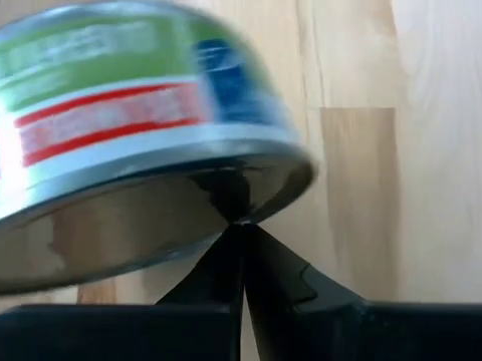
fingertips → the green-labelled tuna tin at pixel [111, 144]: 7.5 cm
